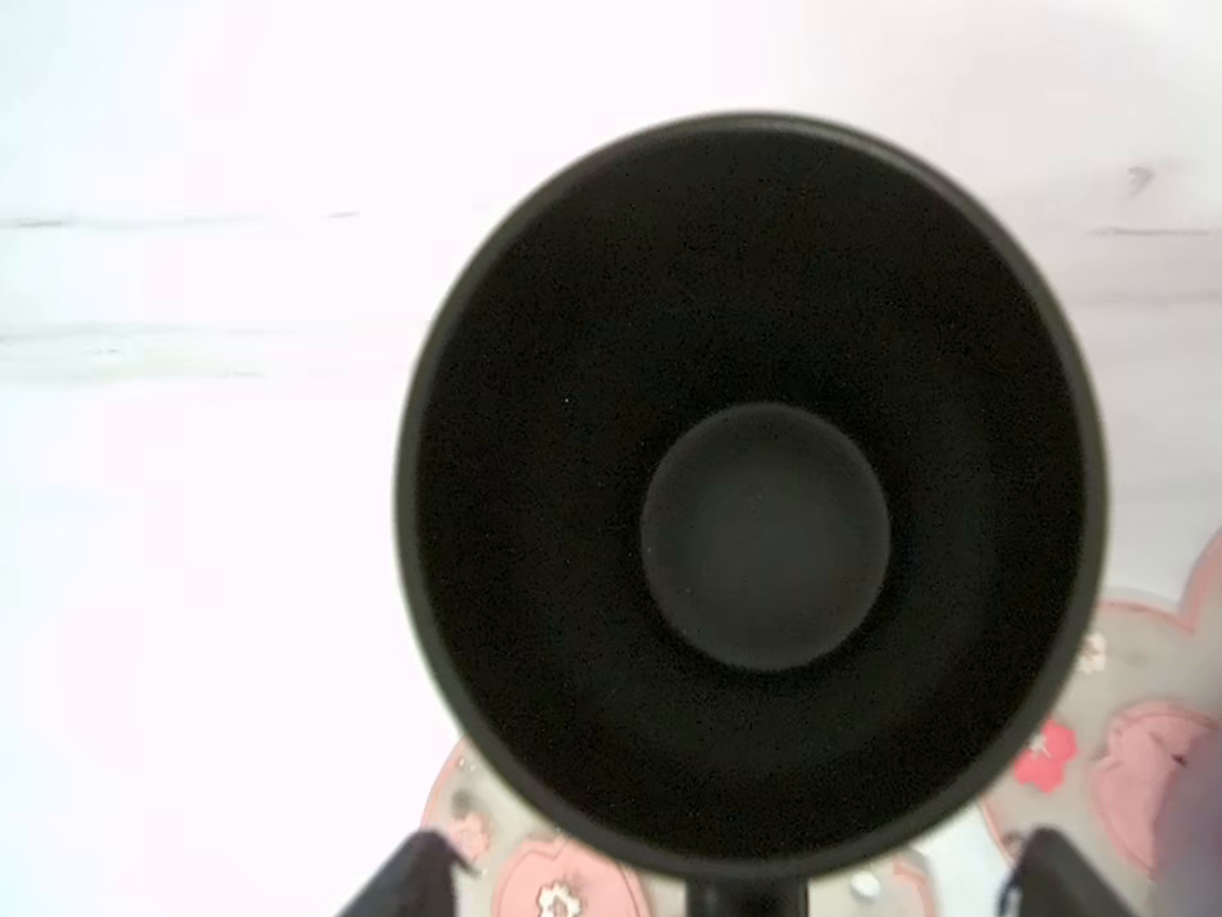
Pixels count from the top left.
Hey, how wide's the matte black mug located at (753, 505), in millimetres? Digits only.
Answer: 85
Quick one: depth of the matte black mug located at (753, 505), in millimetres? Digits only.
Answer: 208
